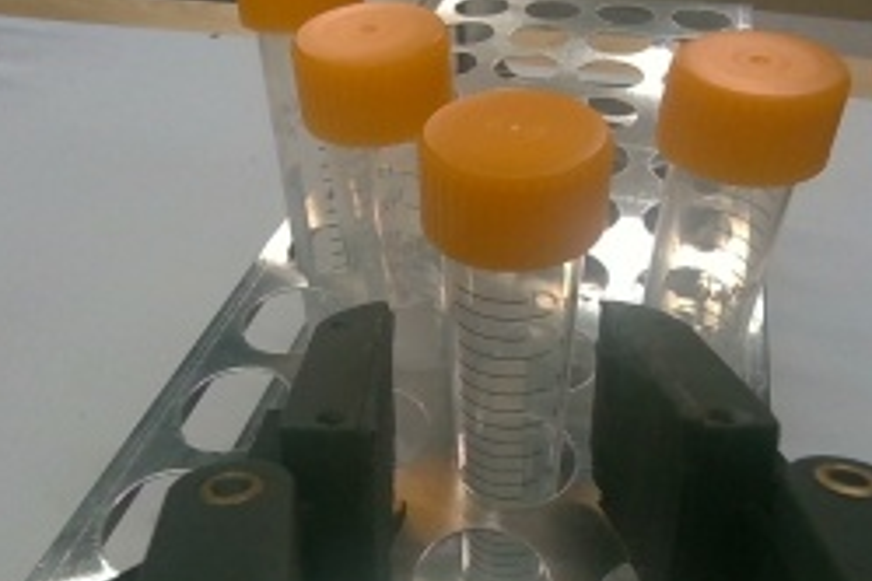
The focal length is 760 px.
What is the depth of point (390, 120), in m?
0.10
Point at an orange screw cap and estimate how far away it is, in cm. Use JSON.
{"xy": [372, 50], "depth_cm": 9.5}
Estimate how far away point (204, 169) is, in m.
0.32
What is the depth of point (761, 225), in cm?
10.1
